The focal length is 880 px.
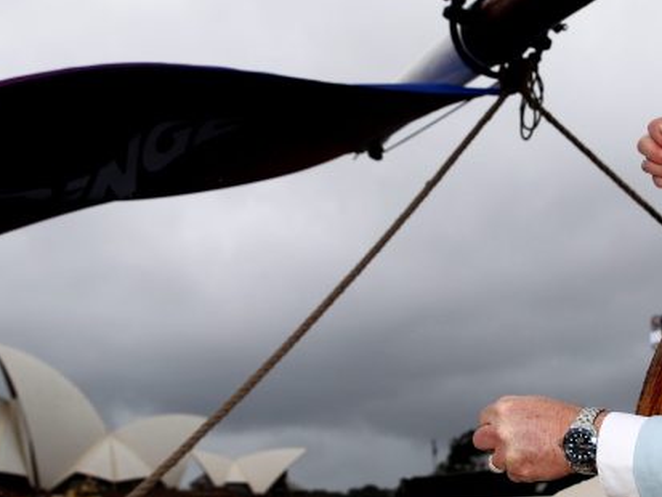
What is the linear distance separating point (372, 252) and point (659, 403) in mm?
2284

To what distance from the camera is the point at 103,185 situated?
11.9 feet

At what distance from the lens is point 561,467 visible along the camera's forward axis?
929 millimetres

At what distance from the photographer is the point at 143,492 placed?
2754 mm

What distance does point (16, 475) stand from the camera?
2699 centimetres

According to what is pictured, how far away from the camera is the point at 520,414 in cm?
97

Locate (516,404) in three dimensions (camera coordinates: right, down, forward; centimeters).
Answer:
(21, 18, 98)

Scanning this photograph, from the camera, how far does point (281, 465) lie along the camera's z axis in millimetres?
33583

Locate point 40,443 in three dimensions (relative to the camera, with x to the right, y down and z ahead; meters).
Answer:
(-8.21, 5.60, 26.00)

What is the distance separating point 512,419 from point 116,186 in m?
2.92

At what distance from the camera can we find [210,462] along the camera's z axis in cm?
3309

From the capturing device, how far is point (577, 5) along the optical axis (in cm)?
306

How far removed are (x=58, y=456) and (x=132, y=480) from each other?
2.57m

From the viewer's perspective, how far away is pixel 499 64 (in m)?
3.50

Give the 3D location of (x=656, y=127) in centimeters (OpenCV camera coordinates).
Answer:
(45, -17, 119)
